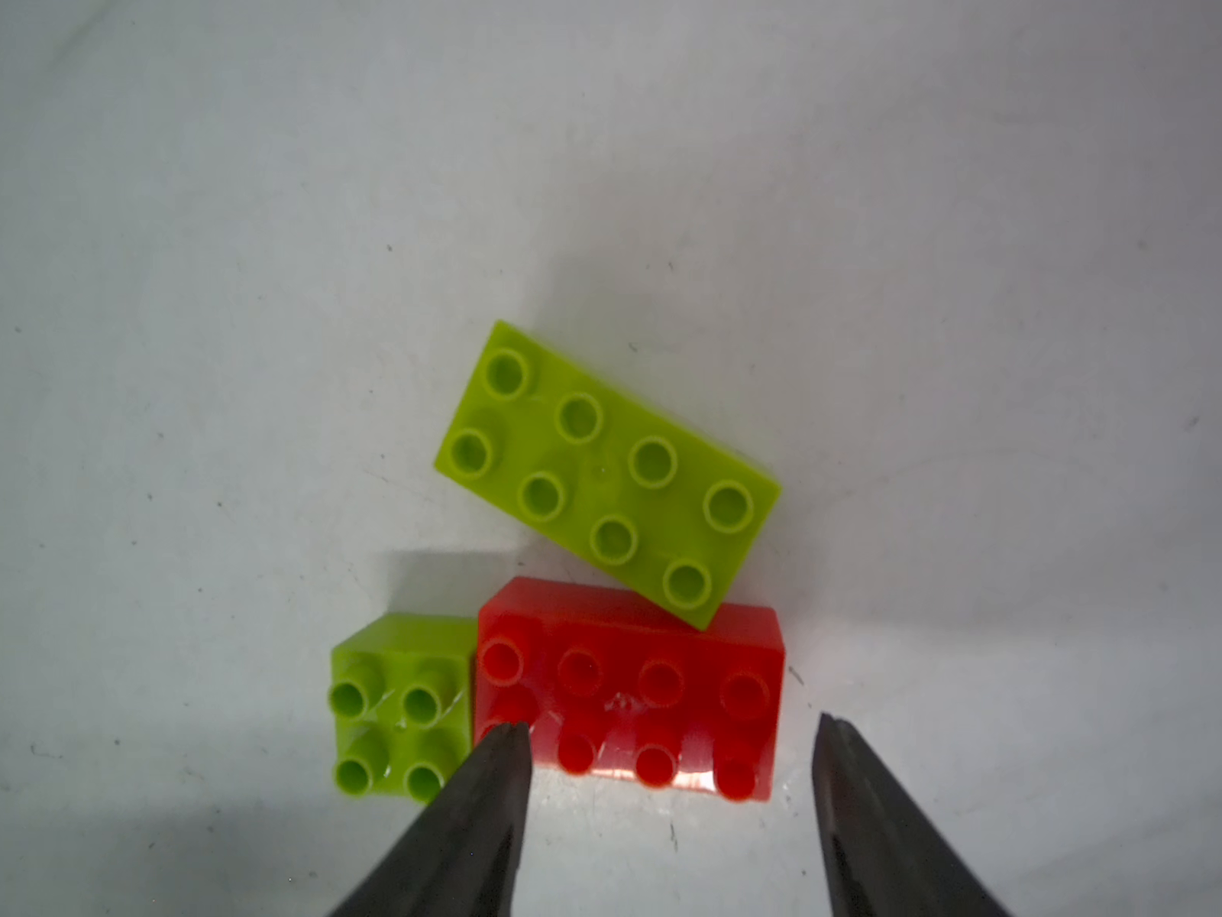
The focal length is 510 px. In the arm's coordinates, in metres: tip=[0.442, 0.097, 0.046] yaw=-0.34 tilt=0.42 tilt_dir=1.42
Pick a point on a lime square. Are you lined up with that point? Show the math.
Lime square: at (399, 708)
Going straight down, the gripper lands at: (676, 718)
Gap right in the picture ≈ -0.059 m
Gap up in the picture ≈ 0.001 m
Picture right, in the arm's axes = (cos(yaw), sin(yaw)) = (cos(-0.34), sin(-0.34)) = (0.943, -0.333)
Picture up, in the arm's axes = (-sin(yaw), cos(yaw)) = (0.333, 0.943)
Move = gap right * picture right + gap up * picture up = -0.059 * (0.943, -0.333) + 0.001 * (0.333, 0.943) = (-0.055, 0.021) m
New position = tip + move = (0.442, 0.097) + (-0.055, 0.021) = (0.387, 0.118) m
Length of the move = sqrt((-0.055)^2 + 0.021^2) = 0.059 m
Lined up (within 0.02 m)? 0.059 >= 0.02, so no
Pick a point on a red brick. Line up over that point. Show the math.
Red brick: at (628, 689)
Going straight down, the gripper lands at: (676, 718)
Gap right in the picture ≈ -0.010 m
Gap up in the picture ≈ 0.005 m
Picture right, in the arm's axes = (cos(yaw), sin(yaw)) = (cos(-0.34), sin(-0.34)) = (0.943, -0.333)
Picture up, in the arm's axes = (-sin(yaw), cos(yaw)) = (0.333, 0.943)
Move = gap right * picture right + gap up * picture up = -0.010 * (0.943, -0.333) + 0.005 * (0.333, 0.943) = (-0.008, 0.008) m
New position = tip + move = (0.442, 0.097) + (-0.008, 0.008) = (0.434, 0.105) m
Length of the move = sqrt((-0.008)^2 + 0.008^2) = 0.011 m
Lined up before moving (within 0.02 m)? 0.011 < 0.02, so yes
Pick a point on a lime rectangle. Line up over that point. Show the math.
Lime rectangle: at (606, 471)
Going straight down, the gripper lands at: (676, 718)
Gap right in the picture ≈ -0.015 m
Gap up in the picture ≈ 0.048 m
Picture right, in the arm's axes = (cos(yaw), sin(yaw)) = (cos(-0.34), sin(-0.34)) = (0.943, -0.333)
Picture up, in the arm's axes = (-sin(yaw), cos(yaw)) = (0.333, 0.943)
Move = gap right * picture right + gap up * picture up = -0.015 * (0.943, -0.333) + 0.048 * (0.333, 0.943) = (0.002, 0.050) m
New position = tip + move = (0.442, 0.097) + (0.002, 0.050) = (0.444, 0.147) m
Length of the move = sqrt(0.002^2 + 0.050^2) = 0.050 m
Lined up before moving (within 0.02 m)? 0.050 >= 0.02, so no
